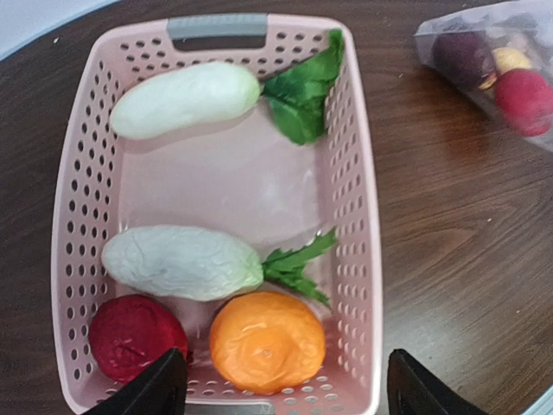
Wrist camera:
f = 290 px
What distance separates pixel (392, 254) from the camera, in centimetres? 25.2 cm
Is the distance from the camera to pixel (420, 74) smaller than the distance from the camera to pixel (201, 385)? no
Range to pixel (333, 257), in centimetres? 23.5 cm
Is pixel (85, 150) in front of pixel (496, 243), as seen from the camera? yes
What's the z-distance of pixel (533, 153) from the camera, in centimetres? 29.4 cm
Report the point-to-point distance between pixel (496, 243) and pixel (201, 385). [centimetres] 32.5 cm
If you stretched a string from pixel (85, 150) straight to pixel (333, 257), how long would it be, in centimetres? 21.4 cm
